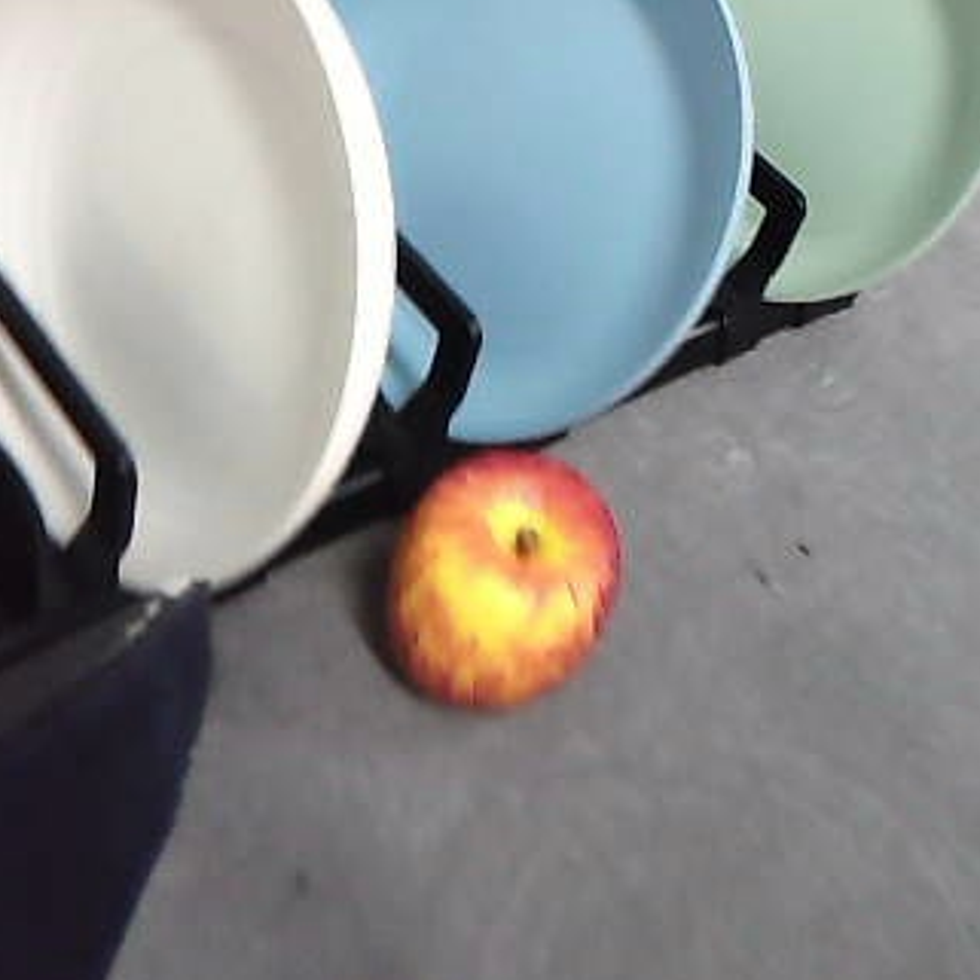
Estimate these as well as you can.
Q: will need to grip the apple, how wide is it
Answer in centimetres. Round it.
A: 7 centimeters
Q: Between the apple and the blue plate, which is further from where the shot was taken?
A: the blue plate
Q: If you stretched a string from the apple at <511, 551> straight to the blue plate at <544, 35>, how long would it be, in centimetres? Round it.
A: 19 centimeters
